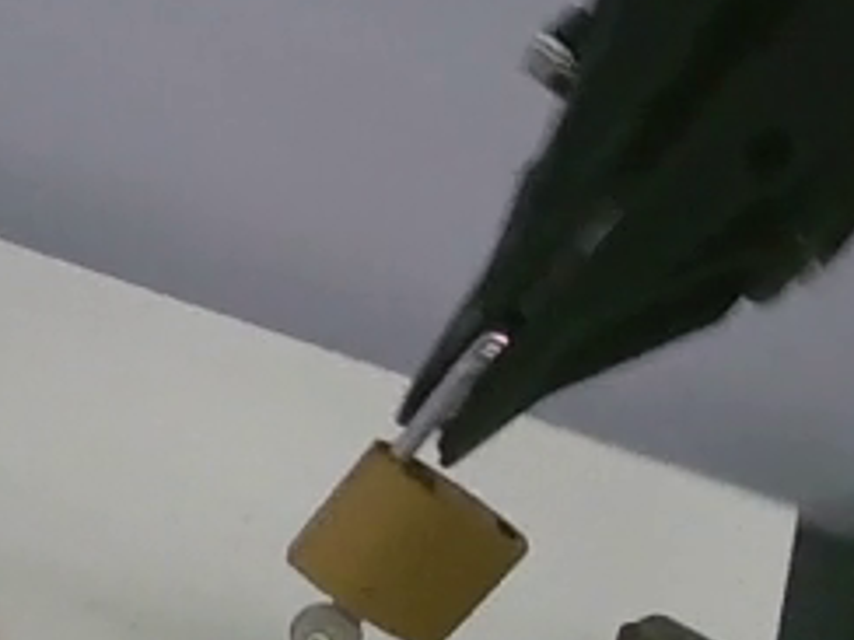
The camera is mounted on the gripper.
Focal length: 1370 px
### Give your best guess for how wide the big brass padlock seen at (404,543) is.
3.6 centimeters

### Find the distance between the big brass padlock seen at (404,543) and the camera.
26.3 centimeters

